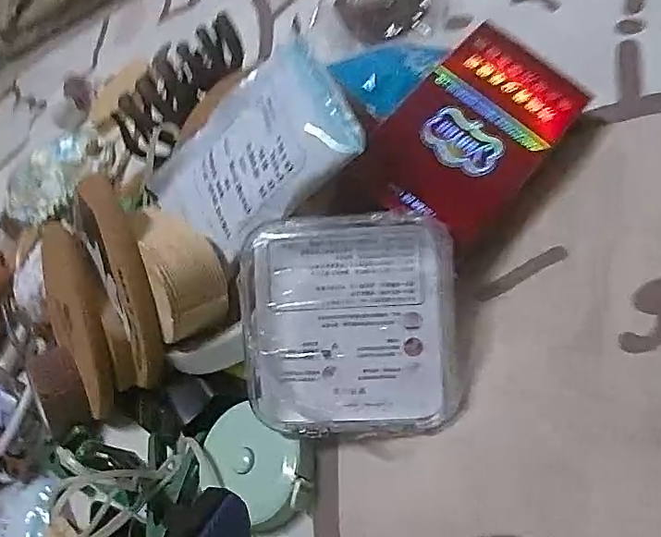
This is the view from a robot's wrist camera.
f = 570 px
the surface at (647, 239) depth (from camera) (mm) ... 178
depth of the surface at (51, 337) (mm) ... 320
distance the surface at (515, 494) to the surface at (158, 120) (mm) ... 267
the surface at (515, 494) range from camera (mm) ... 160
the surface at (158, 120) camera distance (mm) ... 311
